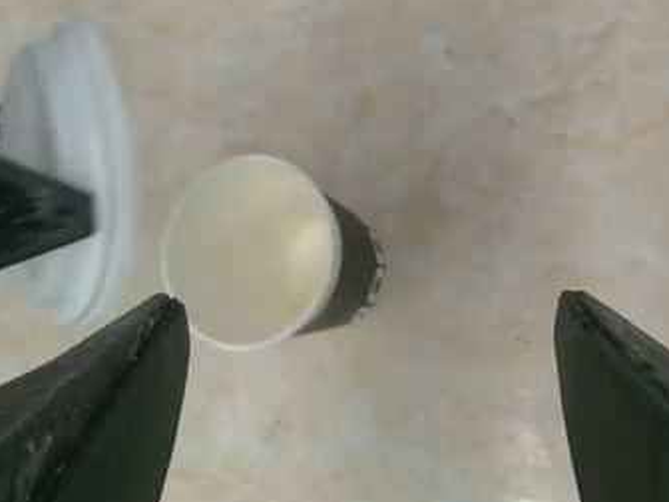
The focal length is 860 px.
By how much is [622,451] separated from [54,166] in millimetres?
177

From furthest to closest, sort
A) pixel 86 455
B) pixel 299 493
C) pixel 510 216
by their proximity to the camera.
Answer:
pixel 299 493
pixel 510 216
pixel 86 455

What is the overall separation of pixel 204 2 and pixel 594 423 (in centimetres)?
48.6

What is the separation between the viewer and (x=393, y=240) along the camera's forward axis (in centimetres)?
48.5

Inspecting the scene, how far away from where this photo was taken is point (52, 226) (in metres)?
0.22

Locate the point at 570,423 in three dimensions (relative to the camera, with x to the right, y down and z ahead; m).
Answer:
(0.038, 0.027, 0.137)

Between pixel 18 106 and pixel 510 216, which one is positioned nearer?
pixel 18 106

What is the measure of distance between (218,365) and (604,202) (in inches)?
9.51

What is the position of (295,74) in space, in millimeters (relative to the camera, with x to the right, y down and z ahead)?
(-23, -107, 521)

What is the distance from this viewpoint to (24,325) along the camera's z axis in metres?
0.58

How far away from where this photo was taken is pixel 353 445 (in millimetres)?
482

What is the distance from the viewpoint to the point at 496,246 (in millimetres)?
461

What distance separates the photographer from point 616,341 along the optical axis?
0.379 ft

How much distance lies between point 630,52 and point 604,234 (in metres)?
0.10

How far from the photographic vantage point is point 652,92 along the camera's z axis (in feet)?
1.43

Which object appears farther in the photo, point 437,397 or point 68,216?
point 437,397

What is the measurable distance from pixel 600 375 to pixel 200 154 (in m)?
0.45

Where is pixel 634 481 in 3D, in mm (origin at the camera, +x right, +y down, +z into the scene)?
(36, 27, 102)

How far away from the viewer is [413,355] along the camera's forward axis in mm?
473

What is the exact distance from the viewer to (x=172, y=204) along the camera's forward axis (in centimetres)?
54.6

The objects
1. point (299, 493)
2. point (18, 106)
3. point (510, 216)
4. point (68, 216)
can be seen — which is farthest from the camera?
point (299, 493)

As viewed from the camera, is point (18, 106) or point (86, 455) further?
point (18, 106)

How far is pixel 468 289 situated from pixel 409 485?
10.8 centimetres
